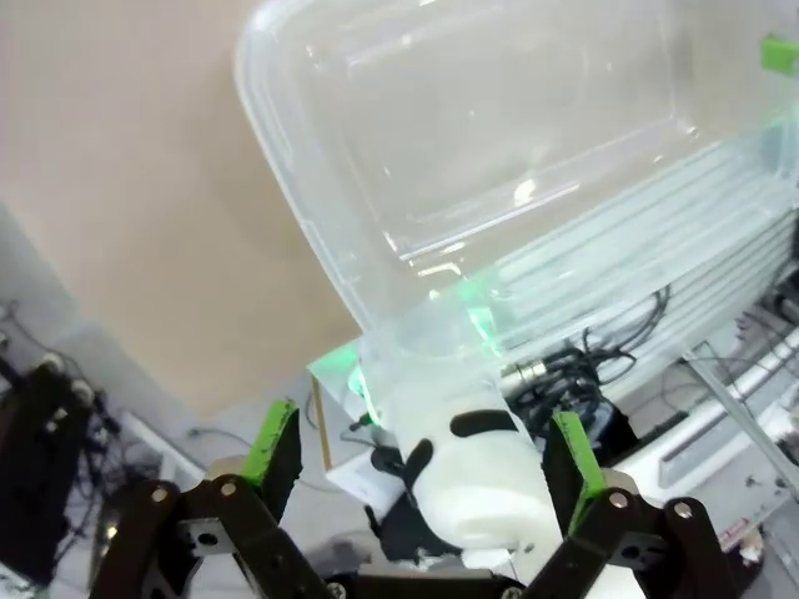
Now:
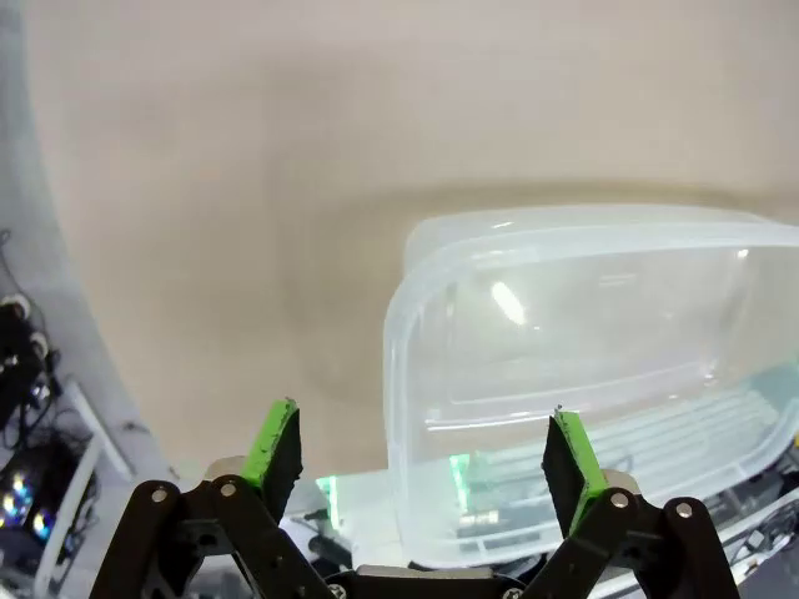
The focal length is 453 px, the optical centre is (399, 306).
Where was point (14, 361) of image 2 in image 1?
[62, 413]
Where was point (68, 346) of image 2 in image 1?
[109, 381]
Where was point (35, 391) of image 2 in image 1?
[95, 436]
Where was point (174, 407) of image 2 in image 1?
[154, 331]
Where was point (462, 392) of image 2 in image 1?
[420, 207]
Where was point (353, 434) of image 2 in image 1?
[331, 293]
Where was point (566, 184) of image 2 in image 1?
out of view
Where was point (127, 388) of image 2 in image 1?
[108, 331]
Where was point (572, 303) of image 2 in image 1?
[492, 76]
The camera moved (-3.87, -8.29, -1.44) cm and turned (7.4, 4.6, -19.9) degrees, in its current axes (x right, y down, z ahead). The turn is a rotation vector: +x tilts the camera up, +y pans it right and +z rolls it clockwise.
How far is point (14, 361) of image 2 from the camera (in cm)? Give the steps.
Same point in image 1: (62, 413)
Lens distortion: too large to triangulate
Depth: about 94.8 cm
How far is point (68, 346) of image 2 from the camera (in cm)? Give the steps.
Same point in image 1: (109, 381)
Lens distortion: too large to triangulate
Depth: about 112.5 cm
